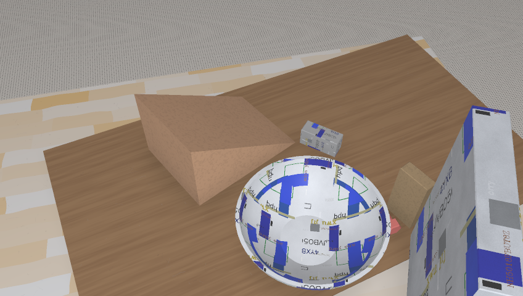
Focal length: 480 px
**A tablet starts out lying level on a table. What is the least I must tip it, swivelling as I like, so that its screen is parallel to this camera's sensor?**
about 40°

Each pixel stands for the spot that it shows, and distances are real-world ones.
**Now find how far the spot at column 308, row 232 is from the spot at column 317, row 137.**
about 15 cm

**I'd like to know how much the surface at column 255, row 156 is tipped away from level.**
about 90°

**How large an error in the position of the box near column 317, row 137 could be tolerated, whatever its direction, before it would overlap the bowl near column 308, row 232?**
about 6 cm

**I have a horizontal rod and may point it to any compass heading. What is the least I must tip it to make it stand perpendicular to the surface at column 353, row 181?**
about 27°

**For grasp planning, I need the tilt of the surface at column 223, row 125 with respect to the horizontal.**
about 33°

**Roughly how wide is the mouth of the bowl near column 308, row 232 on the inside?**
about 18 cm

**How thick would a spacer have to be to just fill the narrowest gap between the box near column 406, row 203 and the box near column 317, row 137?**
about 11 cm

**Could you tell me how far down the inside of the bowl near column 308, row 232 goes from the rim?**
about 6 cm

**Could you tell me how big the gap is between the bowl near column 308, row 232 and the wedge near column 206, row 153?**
about 4 cm

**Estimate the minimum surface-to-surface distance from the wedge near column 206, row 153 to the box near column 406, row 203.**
about 17 cm

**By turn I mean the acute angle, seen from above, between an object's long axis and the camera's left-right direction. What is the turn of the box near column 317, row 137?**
about 29°

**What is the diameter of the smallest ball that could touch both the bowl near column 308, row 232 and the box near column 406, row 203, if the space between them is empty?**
about 3 cm

